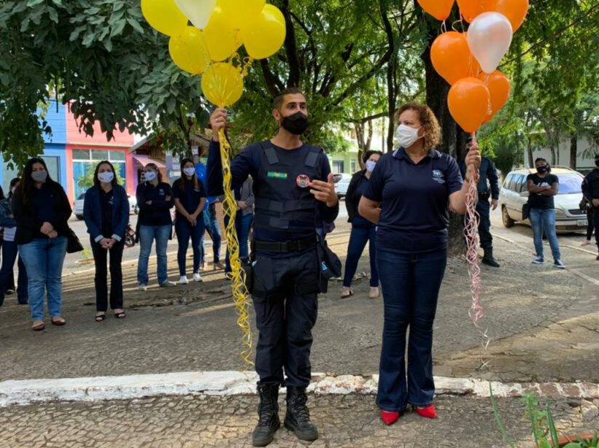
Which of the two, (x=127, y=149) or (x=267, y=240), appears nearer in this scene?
(x=267, y=240)

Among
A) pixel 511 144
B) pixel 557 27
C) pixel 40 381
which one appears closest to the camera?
pixel 40 381

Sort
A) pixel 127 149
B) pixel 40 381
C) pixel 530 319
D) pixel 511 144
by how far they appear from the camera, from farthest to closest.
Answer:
1. pixel 511 144
2. pixel 127 149
3. pixel 530 319
4. pixel 40 381

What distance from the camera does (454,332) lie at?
17.1 feet

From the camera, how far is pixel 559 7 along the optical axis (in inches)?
276

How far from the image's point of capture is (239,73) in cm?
388

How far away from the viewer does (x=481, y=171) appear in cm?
878

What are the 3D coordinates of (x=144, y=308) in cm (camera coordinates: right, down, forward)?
(-198, 107, 695)

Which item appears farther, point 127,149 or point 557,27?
point 127,149

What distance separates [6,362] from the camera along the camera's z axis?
4892 millimetres

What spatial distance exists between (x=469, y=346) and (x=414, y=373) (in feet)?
5.14

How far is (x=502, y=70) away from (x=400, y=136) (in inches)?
340

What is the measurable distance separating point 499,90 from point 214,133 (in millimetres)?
1973

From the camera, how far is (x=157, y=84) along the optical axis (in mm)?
4419

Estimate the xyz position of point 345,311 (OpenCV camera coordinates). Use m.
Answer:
(0.53, 1.00, 6.08)

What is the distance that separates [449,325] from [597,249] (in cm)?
700

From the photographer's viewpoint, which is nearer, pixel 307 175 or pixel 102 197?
pixel 307 175

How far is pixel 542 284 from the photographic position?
7.44m

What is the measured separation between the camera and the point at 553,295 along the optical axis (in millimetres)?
6740

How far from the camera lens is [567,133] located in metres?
27.2

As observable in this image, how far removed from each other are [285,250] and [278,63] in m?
10.4

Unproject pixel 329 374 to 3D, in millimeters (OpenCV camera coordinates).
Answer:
(235, 1163, 4144)

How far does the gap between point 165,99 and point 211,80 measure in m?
0.86
